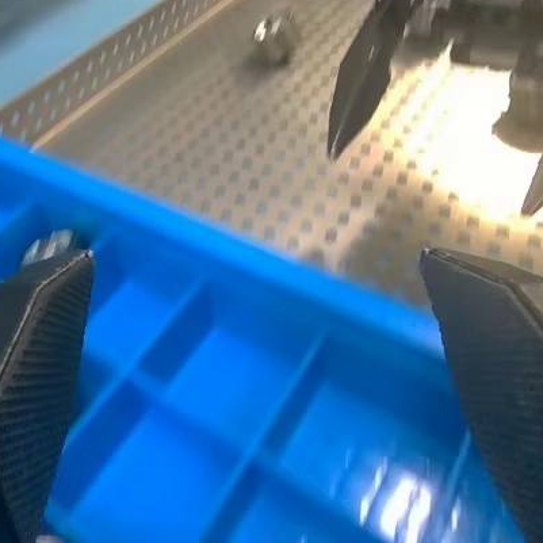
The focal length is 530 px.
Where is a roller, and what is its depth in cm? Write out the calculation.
Position in the image: (274, 38)
Opposite edges: (268, 17), (284, 64)
Size in pixels = √((284 − 268)² + (64 − 17)²) = 50 px
Real size ≈ 3.8 cm
Depth = focal length × real size / size in pixels = 530 × 3.8 / 50 = 40.3 cm
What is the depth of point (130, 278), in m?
0.268
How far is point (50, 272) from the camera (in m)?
0.087
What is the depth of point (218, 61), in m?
0.435
